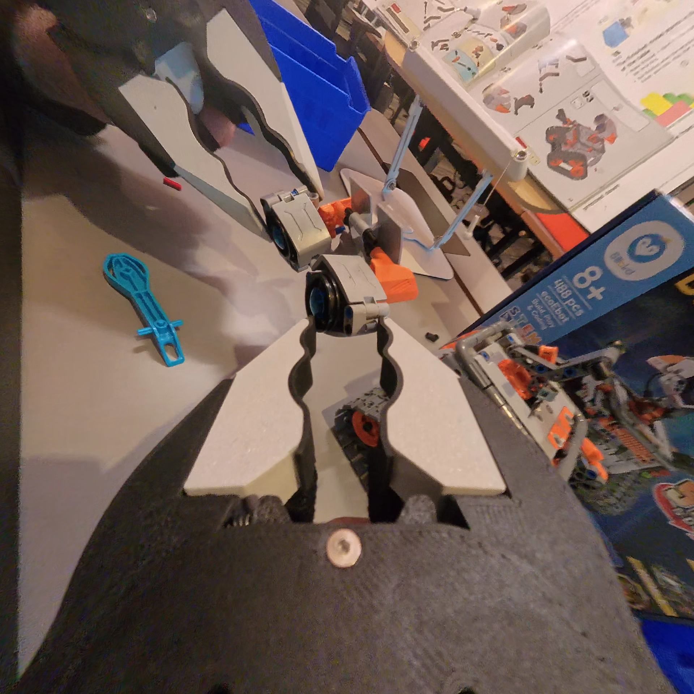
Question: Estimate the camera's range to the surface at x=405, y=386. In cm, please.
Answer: 9.0 cm

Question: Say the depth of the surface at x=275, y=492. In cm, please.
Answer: 6.8 cm

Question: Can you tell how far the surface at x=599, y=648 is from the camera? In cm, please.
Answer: 4.0 cm

